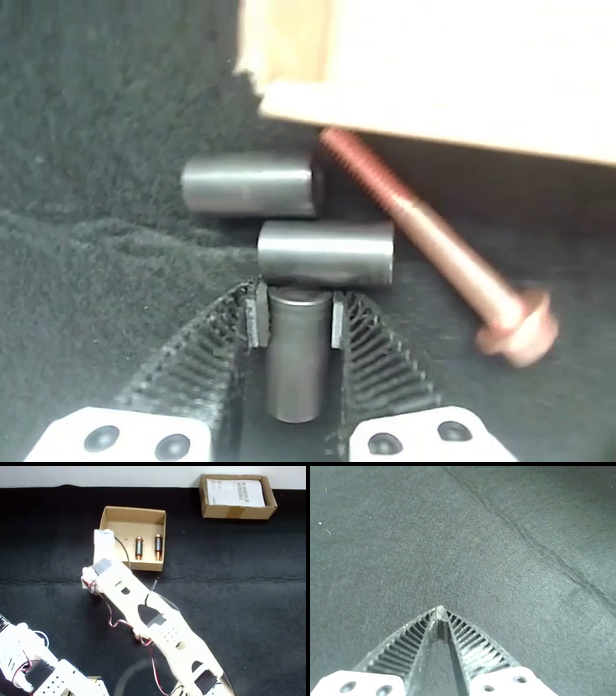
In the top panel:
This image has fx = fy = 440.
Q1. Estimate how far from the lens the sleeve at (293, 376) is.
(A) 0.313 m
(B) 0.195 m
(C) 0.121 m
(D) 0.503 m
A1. (C) 0.121 m

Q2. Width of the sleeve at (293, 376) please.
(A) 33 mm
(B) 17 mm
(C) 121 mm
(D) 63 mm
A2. (B) 17 mm

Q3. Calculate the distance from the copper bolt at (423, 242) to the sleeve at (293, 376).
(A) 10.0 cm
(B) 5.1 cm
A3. (B) 5.1 cm

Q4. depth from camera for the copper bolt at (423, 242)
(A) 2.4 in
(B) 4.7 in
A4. (B) 4.7 in

